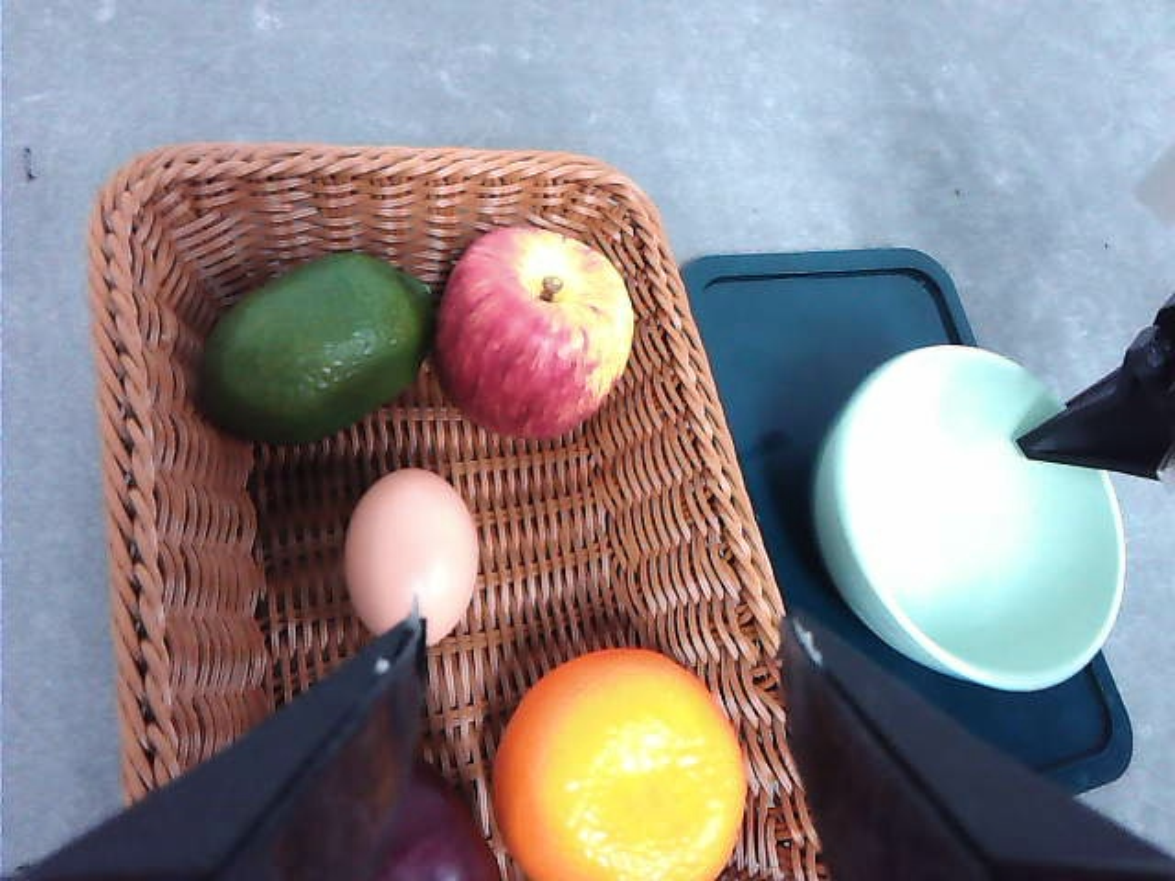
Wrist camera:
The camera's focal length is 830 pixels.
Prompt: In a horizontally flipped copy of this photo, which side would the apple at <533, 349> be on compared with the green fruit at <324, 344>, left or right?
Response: left

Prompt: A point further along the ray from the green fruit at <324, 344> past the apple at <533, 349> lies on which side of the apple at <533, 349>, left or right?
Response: right

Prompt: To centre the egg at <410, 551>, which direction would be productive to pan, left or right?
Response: left

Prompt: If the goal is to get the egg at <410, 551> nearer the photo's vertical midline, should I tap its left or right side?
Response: left

